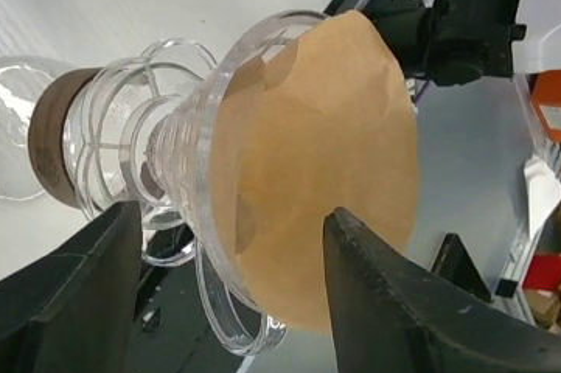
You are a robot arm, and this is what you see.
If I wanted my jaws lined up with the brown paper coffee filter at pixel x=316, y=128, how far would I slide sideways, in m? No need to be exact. right: 0.03
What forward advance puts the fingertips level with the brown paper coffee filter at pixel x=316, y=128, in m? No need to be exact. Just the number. 0.04
